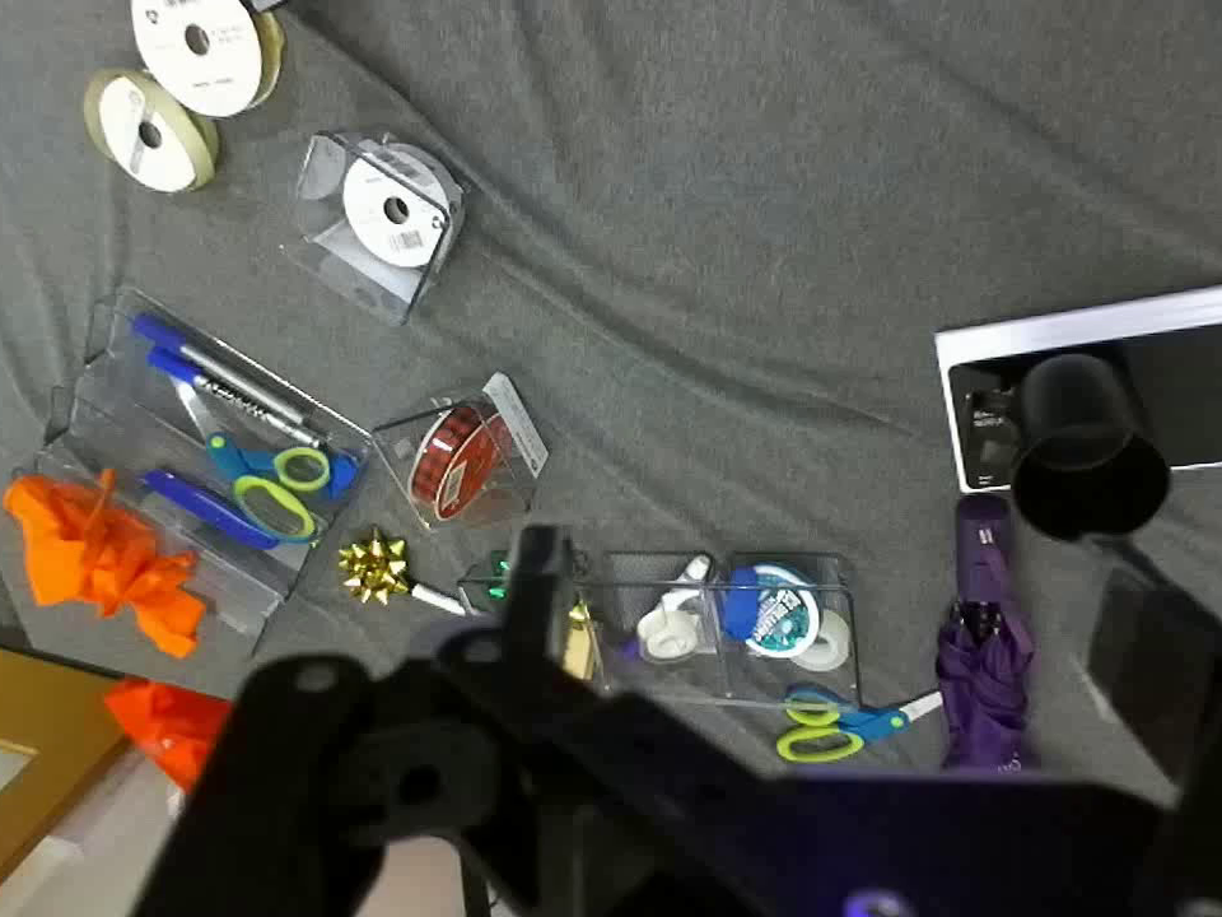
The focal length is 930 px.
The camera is 24.2 inches above the table.
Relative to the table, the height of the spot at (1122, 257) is 0.0 inches.
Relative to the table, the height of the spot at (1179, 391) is 0.7 inches.
